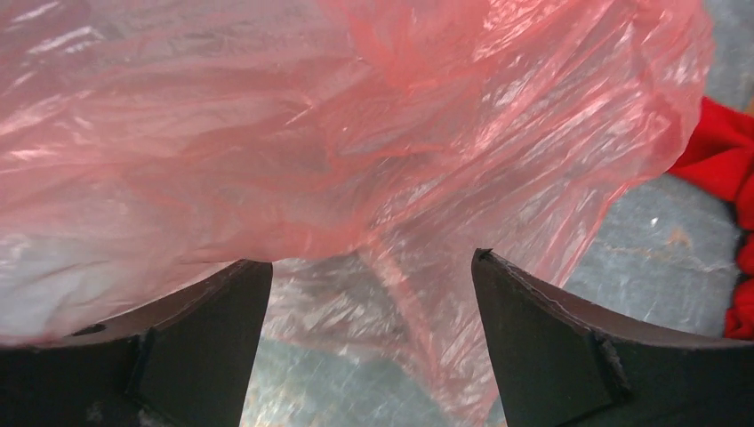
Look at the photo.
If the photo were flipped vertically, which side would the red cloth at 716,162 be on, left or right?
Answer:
right
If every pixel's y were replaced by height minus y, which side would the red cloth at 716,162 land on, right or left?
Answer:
right
